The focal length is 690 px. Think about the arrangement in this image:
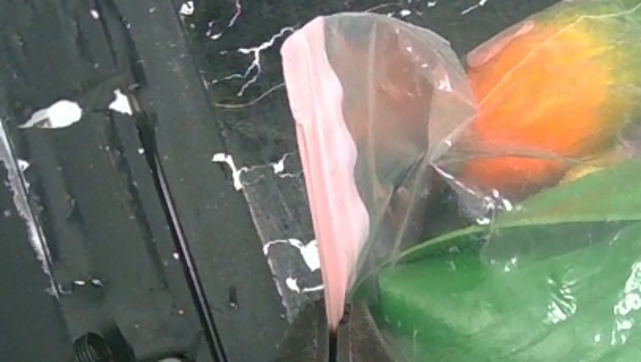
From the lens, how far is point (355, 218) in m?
0.140

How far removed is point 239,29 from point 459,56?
0.354 ft

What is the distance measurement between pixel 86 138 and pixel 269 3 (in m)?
0.112

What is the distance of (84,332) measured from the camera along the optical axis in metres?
0.332

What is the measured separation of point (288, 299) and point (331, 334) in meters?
0.210

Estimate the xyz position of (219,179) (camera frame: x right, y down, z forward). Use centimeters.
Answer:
(-4.9, 0.0, 33.9)

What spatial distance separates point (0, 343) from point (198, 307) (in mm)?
97

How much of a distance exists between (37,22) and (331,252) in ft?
0.891

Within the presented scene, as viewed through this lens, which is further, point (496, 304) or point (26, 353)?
point (26, 353)

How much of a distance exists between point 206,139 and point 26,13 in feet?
0.359

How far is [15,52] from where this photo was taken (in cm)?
34.6

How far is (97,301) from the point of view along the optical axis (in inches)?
13.15

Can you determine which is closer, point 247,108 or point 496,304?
point 496,304

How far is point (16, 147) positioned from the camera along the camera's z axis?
0.341 metres

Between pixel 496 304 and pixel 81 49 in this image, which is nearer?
pixel 496 304

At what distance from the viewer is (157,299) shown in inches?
13.16

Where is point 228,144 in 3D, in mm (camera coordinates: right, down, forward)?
(-44, -17, 339)

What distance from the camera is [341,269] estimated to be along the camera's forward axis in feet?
0.440

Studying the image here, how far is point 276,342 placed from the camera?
331mm

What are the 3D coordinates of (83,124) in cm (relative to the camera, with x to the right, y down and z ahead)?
(-11.6, -2.8, 34.3)

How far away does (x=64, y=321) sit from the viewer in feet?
1.089
